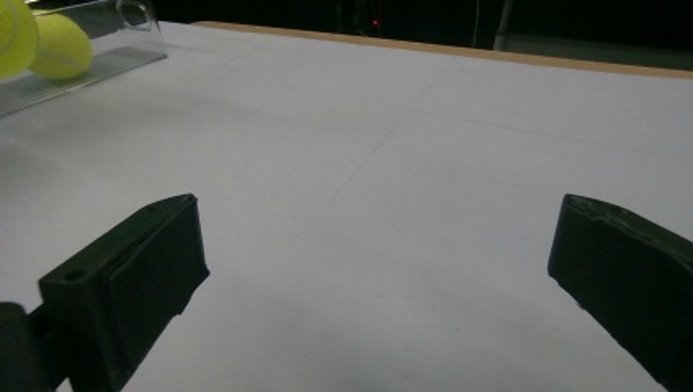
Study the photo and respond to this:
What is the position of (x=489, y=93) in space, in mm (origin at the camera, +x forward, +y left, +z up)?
(320, -131, 93)

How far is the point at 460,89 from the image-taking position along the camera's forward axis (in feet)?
1.08

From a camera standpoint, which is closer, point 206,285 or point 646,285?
point 646,285

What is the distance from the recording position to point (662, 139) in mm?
252

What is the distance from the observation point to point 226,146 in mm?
263

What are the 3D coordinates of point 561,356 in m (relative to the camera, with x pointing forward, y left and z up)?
(0.135, -0.083, -0.061)

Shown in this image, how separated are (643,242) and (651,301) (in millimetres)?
11

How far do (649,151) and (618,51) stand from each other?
1286mm

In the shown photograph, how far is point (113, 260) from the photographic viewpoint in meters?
0.06

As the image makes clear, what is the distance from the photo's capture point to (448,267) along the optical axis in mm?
170

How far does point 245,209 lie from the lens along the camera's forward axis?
0.21 m

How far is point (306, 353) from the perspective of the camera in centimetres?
13.9

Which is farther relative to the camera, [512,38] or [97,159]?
[512,38]

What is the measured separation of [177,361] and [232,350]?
21 millimetres

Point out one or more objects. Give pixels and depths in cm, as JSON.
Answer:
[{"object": "tray", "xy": [123, 26], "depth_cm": 37.7}]

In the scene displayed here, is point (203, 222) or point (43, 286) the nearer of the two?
point (43, 286)

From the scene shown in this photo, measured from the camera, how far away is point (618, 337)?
0.07 m

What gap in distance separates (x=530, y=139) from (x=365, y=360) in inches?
8.07
